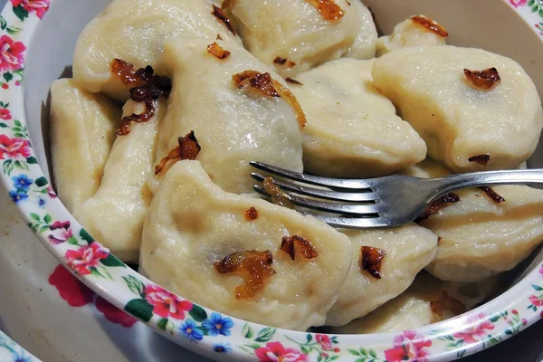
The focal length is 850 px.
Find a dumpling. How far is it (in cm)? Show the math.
Location: (236, 240)
Opposite edges: (147, 216), (338, 290)
Size in pixels = √((338 − 147)² + (290 − 216)²) = 205 px
Real size ≈ 7.3 cm
Depth = focal length × real size / size in pixels = 850 × 7.3 / 205 = 30.3 cm
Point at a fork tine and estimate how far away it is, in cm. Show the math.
Location: (316, 178)
Opposite edges: (249, 163), (373, 186)
Size in pixels = √((373 − 249)² + (186 − 163)²) = 126 px
Real size ≈ 5.0 cm
Depth = focal length × real size / size in pixels = 850 × 5.0 / 126 = 33.7 cm
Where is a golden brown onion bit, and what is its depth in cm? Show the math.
Location: (248, 271)
Opposite edges: (215, 269), (274, 271)
Size in pixels = √((274 − 215)² + (271 − 269)²) = 59 px
Real size ≈ 2.1 cm
Depth = focal length × real size / size in pixels = 850 × 2.1 / 59 = 30.3 cm
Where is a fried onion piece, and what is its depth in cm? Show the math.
Location: (269, 90)
Opposite edges: (239, 72), (306, 119)
Size in pixels = √((306 − 239)² + (119 − 72)²) = 82 px
Real size ≈ 3.2 cm
Depth = focal length × real size / size in pixels = 850 × 3.2 / 82 = 33.2 cm
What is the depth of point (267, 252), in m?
0.30
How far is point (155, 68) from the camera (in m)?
0.36
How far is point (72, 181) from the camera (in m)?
0.34
